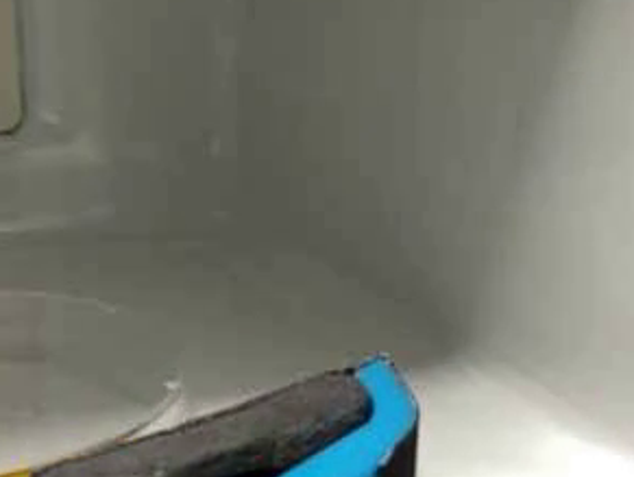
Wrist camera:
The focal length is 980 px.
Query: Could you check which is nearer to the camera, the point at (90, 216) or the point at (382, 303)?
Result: point at (382, 303)
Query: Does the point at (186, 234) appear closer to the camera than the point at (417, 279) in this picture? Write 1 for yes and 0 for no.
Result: 0
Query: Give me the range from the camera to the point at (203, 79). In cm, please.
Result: 37.1
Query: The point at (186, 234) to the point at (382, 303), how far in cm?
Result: 10.5
